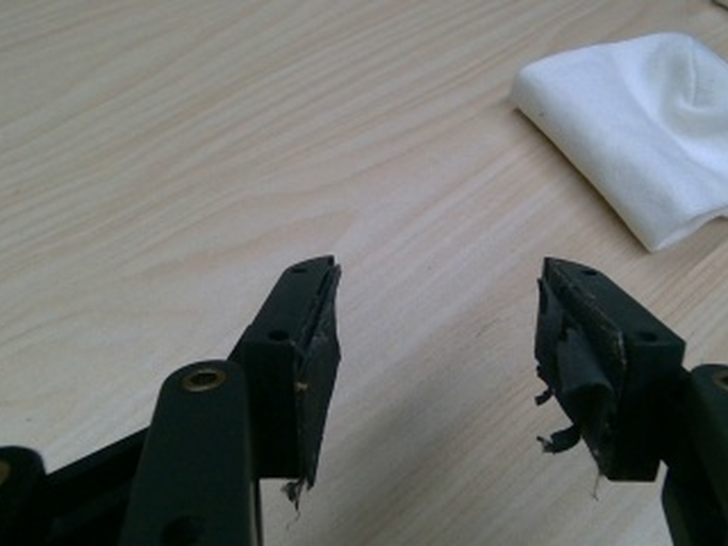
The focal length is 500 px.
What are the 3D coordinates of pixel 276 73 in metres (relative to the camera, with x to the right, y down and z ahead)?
(-0.036, -0.084, 0.210)

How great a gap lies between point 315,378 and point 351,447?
2.18 inches

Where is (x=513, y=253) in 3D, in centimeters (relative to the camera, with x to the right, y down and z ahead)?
(4.9, -0.6, 15.9)

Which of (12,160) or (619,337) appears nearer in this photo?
(619,337)

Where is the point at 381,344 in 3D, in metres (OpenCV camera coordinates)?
(0.005, 0.021, 0.144)

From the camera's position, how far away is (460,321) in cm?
14.7

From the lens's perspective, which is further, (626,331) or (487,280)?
(487,280)

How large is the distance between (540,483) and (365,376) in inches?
2.10

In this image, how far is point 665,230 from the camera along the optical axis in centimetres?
15.3

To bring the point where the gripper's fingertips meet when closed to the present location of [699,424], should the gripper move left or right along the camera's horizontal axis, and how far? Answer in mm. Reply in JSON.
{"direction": "right", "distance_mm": 26}

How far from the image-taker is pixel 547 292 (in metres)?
0.099

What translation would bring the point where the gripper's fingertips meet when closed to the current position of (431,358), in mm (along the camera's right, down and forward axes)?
(2, 17, 29)

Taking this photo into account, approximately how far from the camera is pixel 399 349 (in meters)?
0.143

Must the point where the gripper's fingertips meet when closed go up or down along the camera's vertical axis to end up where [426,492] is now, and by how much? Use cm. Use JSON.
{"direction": "down", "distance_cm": 4.8}

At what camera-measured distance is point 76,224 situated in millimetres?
170

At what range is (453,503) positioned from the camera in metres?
0.121

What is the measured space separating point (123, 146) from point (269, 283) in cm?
8.5

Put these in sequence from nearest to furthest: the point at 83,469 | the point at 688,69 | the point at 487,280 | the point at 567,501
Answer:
the point at 83,469
the point at 567,501
the point at 487,280
the point at 688,69

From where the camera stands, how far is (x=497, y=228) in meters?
0.165

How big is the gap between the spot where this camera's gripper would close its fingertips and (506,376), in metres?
0.041

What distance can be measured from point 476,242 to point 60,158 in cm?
15.3

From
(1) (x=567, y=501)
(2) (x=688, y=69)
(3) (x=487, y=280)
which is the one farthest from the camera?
(2) (x=688, y=69)

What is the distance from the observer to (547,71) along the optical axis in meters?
0.180

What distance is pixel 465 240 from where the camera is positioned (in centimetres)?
16.3

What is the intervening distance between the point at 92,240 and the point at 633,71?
205mm

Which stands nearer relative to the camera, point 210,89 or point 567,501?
point 567,501
